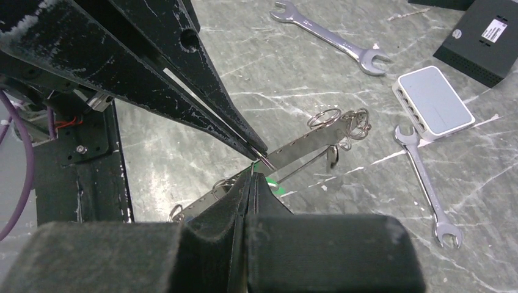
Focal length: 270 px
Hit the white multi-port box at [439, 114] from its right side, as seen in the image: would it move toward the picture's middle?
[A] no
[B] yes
B
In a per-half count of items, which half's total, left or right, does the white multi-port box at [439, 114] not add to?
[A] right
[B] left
B
